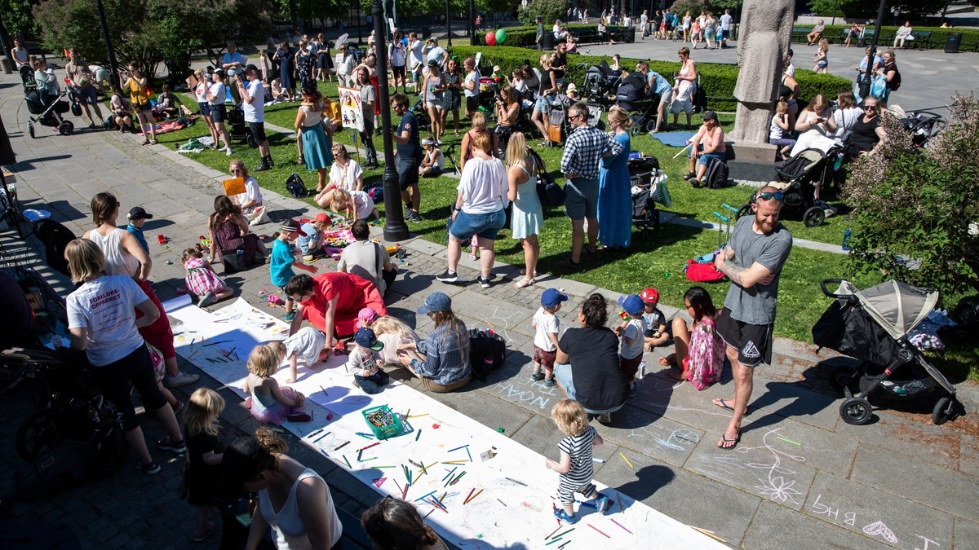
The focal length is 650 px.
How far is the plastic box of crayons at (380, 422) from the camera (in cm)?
557.8
